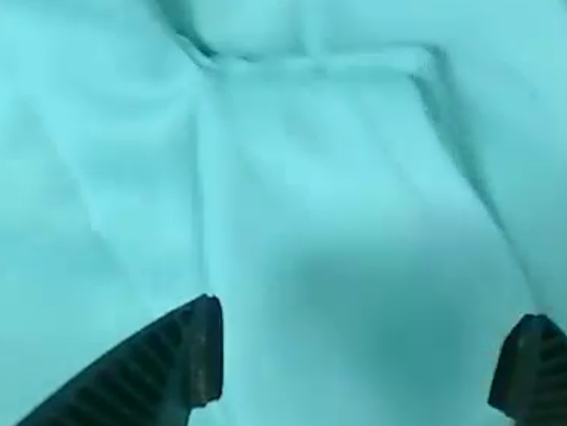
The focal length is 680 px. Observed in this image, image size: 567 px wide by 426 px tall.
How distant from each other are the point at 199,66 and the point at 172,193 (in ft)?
0.10

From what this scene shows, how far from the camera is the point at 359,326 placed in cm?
17.4

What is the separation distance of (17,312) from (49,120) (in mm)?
55

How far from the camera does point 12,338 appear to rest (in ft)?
0.59

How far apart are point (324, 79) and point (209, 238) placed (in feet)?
0.15

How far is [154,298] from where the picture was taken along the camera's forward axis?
17.3cm

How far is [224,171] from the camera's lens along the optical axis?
0.511ft

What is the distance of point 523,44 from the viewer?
0.461ft

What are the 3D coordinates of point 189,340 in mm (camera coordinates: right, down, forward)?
(-16, 22, 116)

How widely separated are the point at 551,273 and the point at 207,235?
8.3 cm

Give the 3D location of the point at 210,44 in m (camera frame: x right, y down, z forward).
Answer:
(-0.015, -0.035, 0.143)

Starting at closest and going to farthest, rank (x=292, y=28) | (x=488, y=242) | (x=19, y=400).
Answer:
1. (x=292, y=28)
2. (x=488, y=242)
3. (x=19, y=400)

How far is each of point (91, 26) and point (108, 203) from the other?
0.134ft

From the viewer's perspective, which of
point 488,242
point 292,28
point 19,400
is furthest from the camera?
point 19,400

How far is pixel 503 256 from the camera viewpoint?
0.16 meters

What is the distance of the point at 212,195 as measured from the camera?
0.521 feet

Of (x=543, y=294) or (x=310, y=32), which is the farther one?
(x=543, y=294)

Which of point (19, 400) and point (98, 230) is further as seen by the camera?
point (19, 400)

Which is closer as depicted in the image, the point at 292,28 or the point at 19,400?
the point at 292,28

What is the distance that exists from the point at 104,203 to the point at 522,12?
100mm

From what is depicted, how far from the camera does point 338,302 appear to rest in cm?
17.1

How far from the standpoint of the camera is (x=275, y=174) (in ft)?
0.51

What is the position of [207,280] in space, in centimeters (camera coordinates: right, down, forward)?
(-1.9, 1.7, 17.0)
